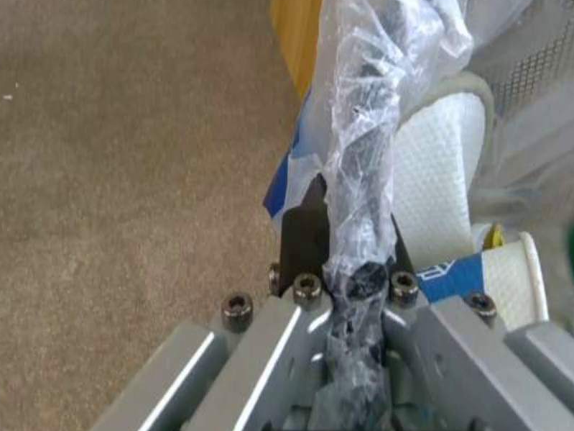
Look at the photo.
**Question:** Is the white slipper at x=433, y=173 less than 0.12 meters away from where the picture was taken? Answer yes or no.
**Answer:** no

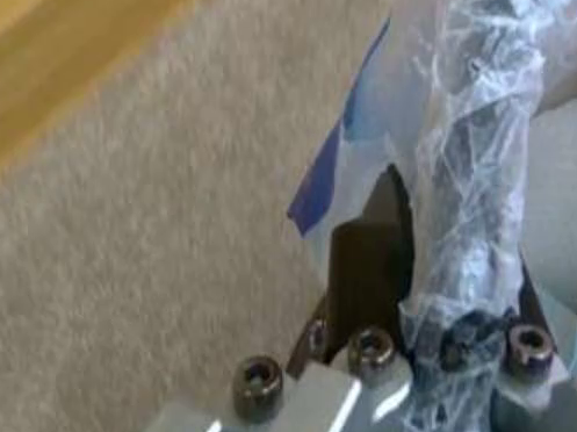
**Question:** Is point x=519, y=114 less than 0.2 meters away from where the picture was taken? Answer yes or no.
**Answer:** yes

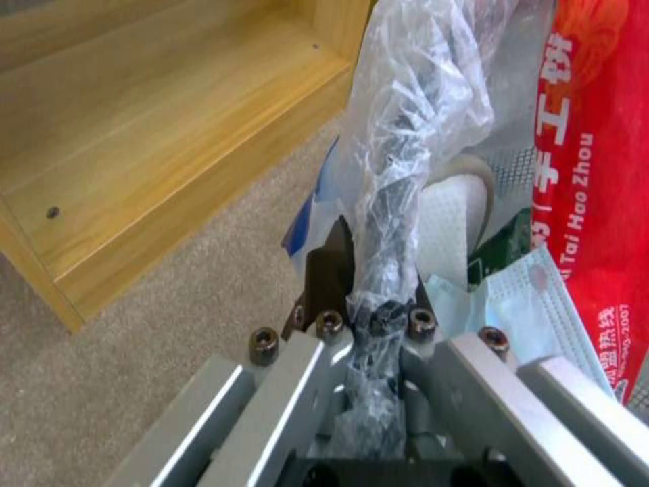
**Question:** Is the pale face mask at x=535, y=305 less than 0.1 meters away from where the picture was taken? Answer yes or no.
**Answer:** no

